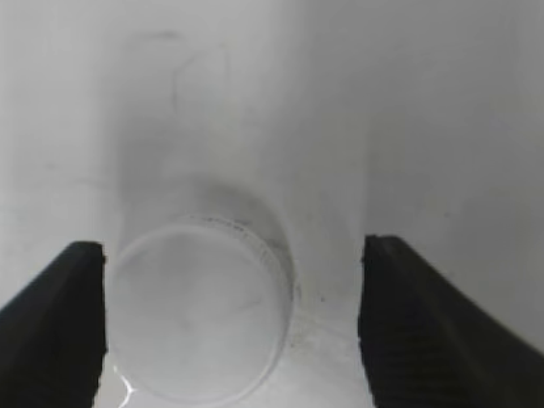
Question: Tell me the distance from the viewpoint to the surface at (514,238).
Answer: The surface at (514,238) has a depth from the camera of 13.2 centimeters.

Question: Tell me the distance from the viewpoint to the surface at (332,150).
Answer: The surface at (332,150) has a depth from the camera of 13.3 centimeters.

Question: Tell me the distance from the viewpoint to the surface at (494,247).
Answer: The surface at (494,247) has a depth from the camera of 13.3 centimeters.

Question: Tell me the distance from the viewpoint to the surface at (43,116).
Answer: The surface at (43,116) has a depth from the camera of 13.8 centimeters.

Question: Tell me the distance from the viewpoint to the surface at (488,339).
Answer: The surface at (488,339) has a depth from the camera of 8.7 centimeters.

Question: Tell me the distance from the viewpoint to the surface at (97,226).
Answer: The surface at (97,226) has a depth from the camera of 14.1 centimeters.

